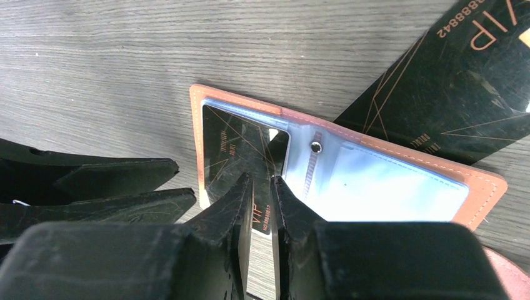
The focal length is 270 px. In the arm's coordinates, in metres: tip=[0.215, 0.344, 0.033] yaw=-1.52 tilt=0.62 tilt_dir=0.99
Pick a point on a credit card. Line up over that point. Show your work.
Credit card: pixel (234, 147)
Spot straight below the gripper: (271, 171)
Error right in the image ≈ -0.025 m
Error up in the image ≈ 0.009 m
Image right, in the arm's axes = (cos(yaw), sin(yaw)) = (cos(-1.52), sin(-1.52)) = (0.051, -0.999)
Image up, in the arm's axes = (-sin(yaw), cos(yaw)) = (0.999, 0.051)
Move = error right × image right + error up × image up = -0.025 × (0.051, -0.999) + 0.009 × (0.999, 0.051) = (0.008, 0.025) m
Goal = tip + move = (0.215, 0.344) + (0.008, 0.025) = (0.223, 0.369) m
Length of the move = √(0.008² + 0.025²) = 0.026 m
Lined up already (within 0.02 m)? 0.026 ≥ 0.02, so no
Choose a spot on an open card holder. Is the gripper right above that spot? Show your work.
Open card holder: pixel (400, 181)
Spot straight below the gripper: (271, 171)
Error right in the image ≈ 0.066 m
Error up in the image ≈ 0.018 m (as if seen from straight overhead; perspective puts the point's pixel below the landing spot)
Image right, in the arm's axes = (cos(yaw), sin(yaw)) = (cos(-1.52), sin(-1.52)) = (0.051, -0.999)
Image up, in the arm's axes = (-sin(yaw), cos(yaw)) = (0.999, 0.051)
Move = error right × image right + error up × image up = 0.066 × (0.051, -0.999) + 0.018 × (0.999, 0.051) = (0.021, -0.065) m
Goal = tip + move = (0.215, 0.344) + (0.021, -0.065) = (0.236, 0.279) m
Length of the move = √(0.021² + (-0.065)²) = 0.068 m
Lined up (within 0.02 m)? 0.068 ≥ 0.02, so no
